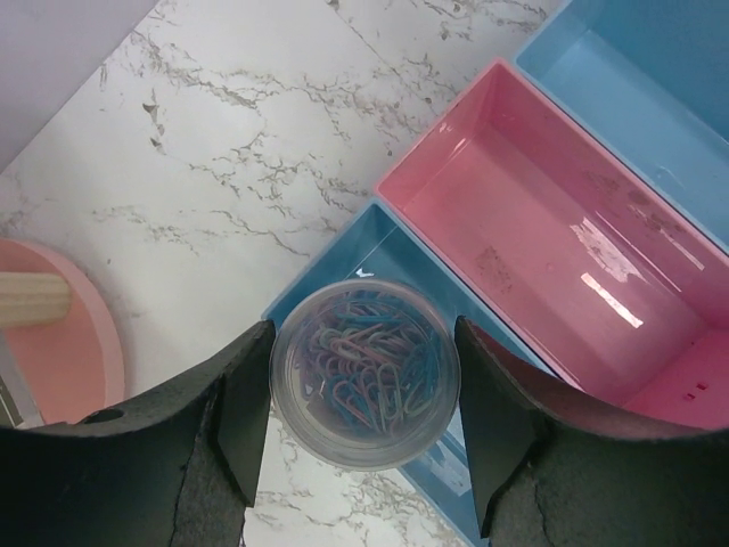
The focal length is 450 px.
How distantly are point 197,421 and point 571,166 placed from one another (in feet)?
0.615

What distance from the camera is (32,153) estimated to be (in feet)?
0.993

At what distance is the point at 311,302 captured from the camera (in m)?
0.153

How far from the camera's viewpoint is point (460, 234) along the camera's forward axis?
24.7 cm

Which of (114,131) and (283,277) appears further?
(114,131)

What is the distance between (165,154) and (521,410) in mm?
276

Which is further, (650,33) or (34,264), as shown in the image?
(34,264)

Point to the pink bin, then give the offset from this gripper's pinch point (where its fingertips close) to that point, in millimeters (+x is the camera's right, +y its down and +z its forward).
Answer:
(547,228), offset (96, -44, 89)

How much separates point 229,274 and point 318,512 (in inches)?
6.01

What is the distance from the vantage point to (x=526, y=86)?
0.172 m

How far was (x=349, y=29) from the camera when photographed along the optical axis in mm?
264

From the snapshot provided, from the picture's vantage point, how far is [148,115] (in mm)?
287

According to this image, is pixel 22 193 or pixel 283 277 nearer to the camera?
pixel 283 277

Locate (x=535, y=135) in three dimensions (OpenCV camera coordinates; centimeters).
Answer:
(7.6, -6.4, 20.4)

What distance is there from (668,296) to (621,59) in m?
0.126

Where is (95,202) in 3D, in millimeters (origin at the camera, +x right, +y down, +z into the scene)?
(-183, -48, 294)

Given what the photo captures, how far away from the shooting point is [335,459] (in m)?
0.140

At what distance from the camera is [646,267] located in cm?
22.9
